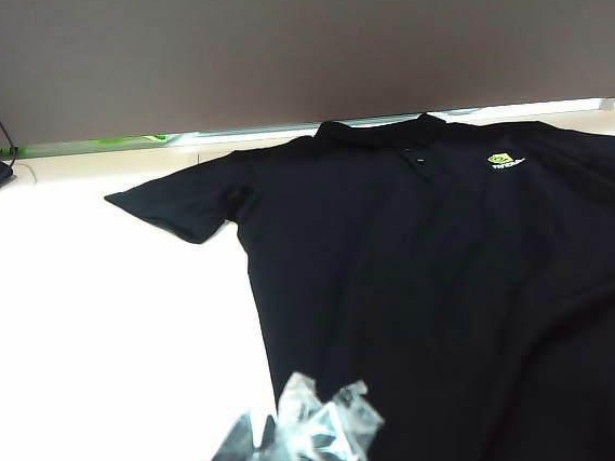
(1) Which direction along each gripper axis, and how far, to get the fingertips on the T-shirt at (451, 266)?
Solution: 0.129 meters right, then 0.143 meters down, then 0.284 meters forward
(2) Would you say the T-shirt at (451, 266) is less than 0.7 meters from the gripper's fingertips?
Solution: yes
